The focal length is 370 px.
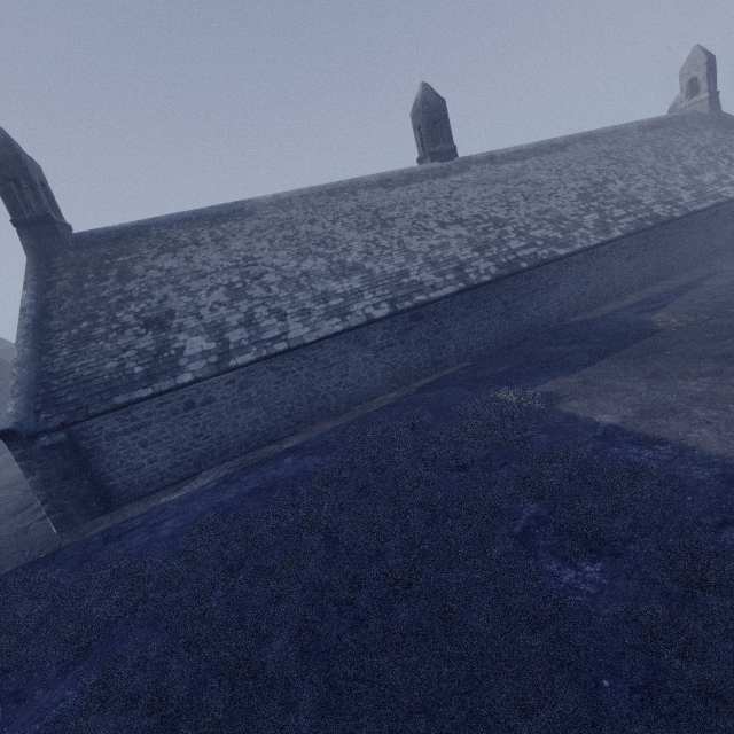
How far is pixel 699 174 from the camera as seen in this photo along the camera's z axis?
20969 mm

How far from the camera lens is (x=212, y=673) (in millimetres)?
4590

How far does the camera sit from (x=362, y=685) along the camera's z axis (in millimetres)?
3963

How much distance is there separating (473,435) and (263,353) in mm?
6980

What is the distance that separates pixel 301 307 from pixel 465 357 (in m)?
6.81

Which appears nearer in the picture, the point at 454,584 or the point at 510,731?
the point at 510,731

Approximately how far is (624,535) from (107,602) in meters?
8.60

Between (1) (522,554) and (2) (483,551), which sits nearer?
(2) (483,551)

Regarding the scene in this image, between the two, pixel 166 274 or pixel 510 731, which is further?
pixel 166 274

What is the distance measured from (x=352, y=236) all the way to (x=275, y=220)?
3.58 metres

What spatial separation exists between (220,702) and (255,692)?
487 mm

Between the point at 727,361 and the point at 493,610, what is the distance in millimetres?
9516

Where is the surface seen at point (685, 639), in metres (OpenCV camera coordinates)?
(3.17, 2.71, 3.66)

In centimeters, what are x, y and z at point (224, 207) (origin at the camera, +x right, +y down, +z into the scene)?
(-649, -727, 1667)

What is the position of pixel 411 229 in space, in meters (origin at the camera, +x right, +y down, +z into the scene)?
(1.97, -6.12, 16.39)

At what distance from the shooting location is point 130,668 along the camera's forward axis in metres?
5.07

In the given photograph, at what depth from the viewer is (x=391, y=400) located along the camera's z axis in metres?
13.0

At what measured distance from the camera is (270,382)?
12.2m

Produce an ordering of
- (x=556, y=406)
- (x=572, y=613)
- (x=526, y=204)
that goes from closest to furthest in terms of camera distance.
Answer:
1. (x=572, y=613)
2. (x=556, y=406)
3. (x=526, y=204)

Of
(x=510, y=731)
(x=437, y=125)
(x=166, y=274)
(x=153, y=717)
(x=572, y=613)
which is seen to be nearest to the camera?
(x=510, y=731)

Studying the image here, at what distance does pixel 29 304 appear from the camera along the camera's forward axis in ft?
40.3

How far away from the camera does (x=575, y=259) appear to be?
16.4m

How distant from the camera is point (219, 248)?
14.8m
